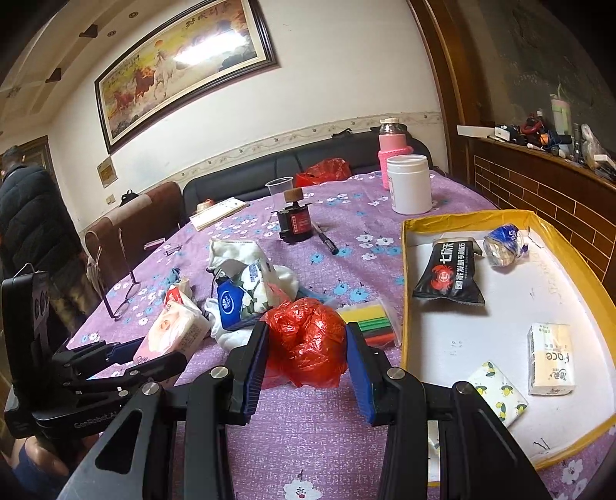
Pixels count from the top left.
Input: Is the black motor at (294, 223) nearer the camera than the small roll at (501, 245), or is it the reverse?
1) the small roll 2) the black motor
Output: 1
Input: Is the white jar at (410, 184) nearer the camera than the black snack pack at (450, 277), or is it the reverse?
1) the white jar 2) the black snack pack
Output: 2
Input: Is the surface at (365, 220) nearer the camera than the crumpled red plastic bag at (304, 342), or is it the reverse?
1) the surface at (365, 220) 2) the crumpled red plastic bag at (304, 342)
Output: 2
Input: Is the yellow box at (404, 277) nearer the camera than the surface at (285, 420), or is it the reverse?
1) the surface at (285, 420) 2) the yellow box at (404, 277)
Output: 1
